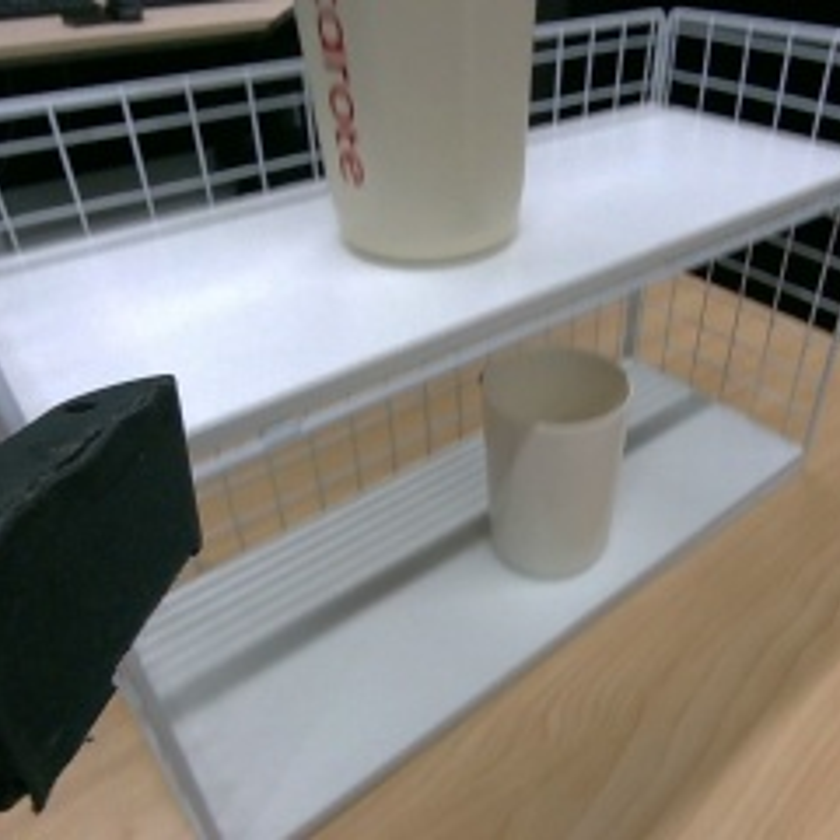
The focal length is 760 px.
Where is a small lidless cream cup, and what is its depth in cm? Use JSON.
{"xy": [554, 460], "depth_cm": 34.6}
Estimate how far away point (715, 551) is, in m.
0.44
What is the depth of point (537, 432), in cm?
33.8
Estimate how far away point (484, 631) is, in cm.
36.9
